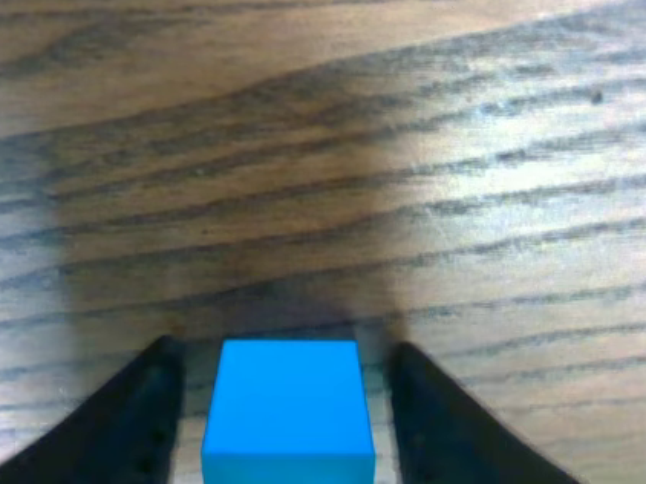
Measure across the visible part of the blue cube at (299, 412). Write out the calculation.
Real size ≈ 2.4 cm
Edges: (210, 412), (366, 412)
Size in the image = 366 - 210 = 156 px
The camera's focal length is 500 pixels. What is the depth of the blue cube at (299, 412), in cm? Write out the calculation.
Distance = focal length × real size / size in the image = 500 × 2.4 / 156 = 7.7 cm
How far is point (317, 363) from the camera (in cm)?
8.8
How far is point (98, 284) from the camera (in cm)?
9.0
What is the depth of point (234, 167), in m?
0.082
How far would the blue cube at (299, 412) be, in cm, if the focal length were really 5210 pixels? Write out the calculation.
Distance = focal length × real size / size in the image = 5210 × 2.4 / 156 = 80.2 cm
